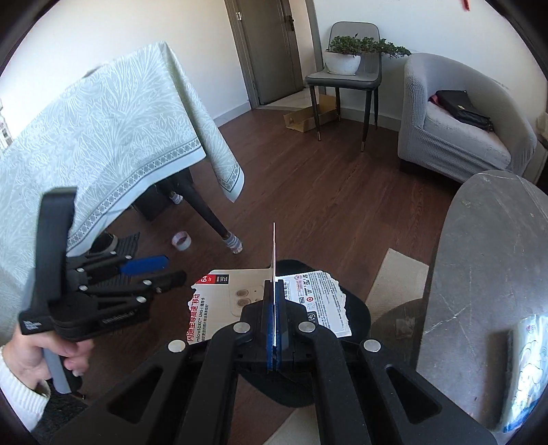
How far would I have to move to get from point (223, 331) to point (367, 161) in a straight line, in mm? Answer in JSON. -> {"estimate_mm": 1179}
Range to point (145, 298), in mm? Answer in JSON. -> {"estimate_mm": 137}
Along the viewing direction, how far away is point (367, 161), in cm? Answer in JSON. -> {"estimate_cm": 103.5}
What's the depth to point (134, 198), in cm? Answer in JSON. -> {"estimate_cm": 35.8}
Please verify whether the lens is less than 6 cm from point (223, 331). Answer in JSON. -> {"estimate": false}
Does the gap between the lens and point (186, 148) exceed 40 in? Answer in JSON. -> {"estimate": false}
